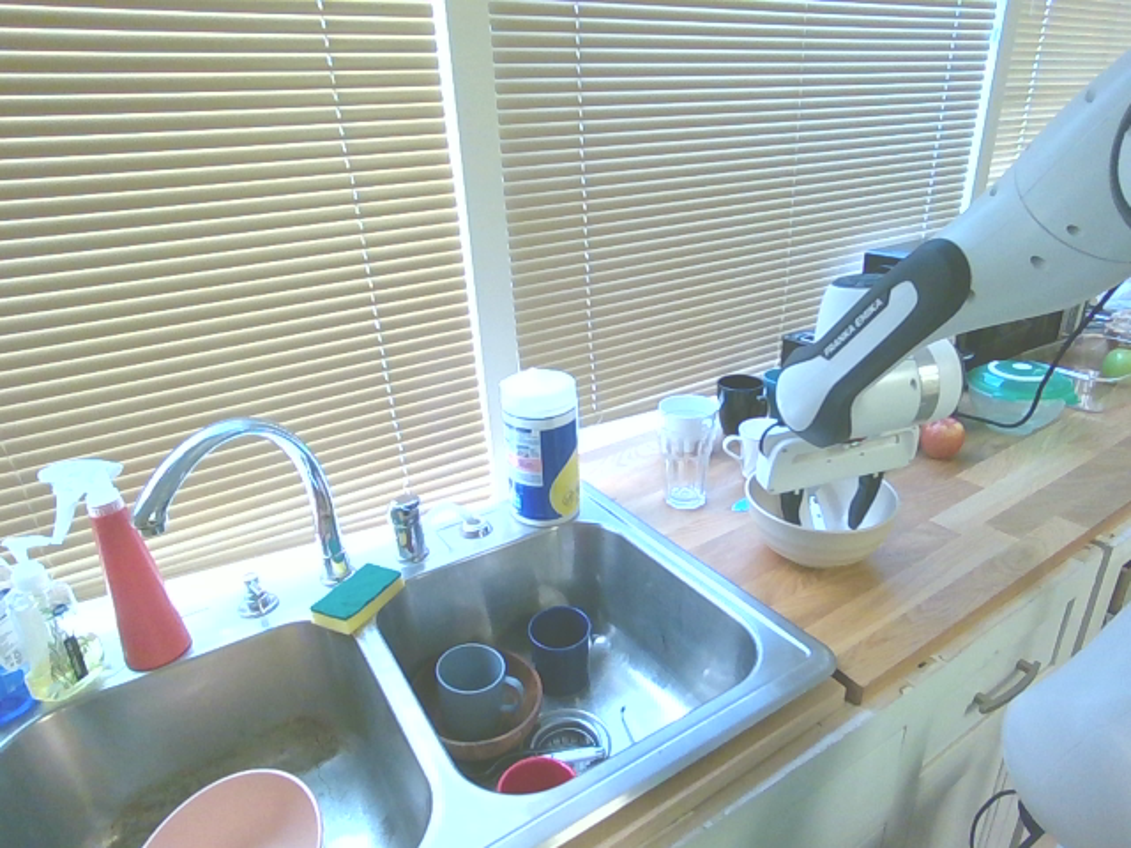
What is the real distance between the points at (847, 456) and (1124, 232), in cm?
43.2
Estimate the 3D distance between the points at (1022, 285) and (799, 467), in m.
0.374
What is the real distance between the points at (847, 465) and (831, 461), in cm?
2.4
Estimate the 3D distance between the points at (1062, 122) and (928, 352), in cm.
25.2
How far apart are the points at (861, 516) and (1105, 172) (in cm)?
55.6
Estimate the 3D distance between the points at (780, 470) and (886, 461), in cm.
14.1
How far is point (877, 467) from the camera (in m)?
0.845
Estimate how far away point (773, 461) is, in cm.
80.5
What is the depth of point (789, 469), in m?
0.816
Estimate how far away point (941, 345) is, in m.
0.658
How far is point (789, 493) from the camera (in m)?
0.845
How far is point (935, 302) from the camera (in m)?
0.506
